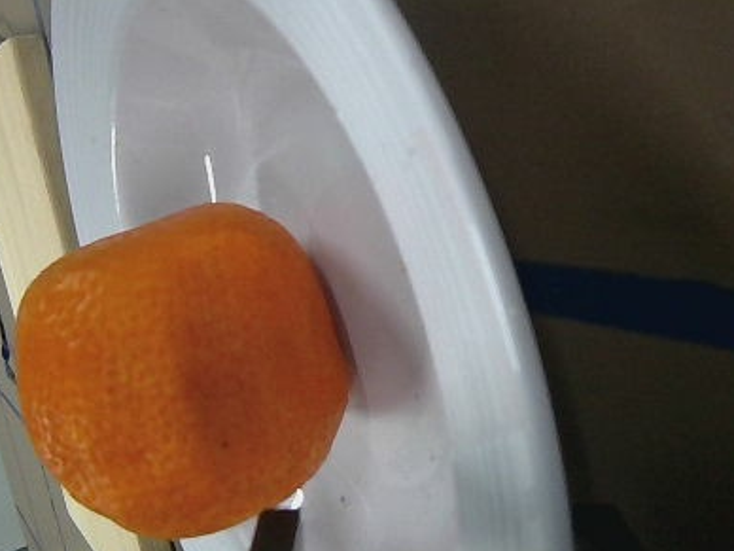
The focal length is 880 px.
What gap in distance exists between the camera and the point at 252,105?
210mm

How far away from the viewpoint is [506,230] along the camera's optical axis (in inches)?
6.05

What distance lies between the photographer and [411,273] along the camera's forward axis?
0.125 metres

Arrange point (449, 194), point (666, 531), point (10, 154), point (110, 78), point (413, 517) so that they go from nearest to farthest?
point (449, 194)
point (666, 531)
point (413, 517)
point (110, 78)
point (10, 154)

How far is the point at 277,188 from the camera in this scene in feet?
0.720

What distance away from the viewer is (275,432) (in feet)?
0.602

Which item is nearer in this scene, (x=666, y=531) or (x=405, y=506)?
(x=666, y=531)

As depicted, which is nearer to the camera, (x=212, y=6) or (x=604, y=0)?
(x=604, y=0)

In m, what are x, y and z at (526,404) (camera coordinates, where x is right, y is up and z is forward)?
(0.019, -0.015, 0.106)

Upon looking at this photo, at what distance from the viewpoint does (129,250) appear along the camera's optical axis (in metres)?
0.184

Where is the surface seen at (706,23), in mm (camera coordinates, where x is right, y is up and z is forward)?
(43, 32, 110)

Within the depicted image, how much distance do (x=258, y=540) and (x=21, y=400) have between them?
0.075 m

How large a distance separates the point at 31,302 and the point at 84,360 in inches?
0.93

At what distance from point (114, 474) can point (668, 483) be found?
0.106 meters

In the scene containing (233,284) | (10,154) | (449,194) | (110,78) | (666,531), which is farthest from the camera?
(10,154)

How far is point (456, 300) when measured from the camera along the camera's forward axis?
0.115 m

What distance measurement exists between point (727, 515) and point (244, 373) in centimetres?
9.3

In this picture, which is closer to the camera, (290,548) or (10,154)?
(290,548)

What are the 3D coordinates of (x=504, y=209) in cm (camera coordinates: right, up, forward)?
(2.4, 1.2, 15.2)

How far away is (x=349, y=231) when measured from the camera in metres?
0.197

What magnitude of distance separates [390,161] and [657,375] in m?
0.053

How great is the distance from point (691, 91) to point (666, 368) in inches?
1.63

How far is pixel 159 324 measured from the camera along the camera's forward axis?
17.3 centimetres
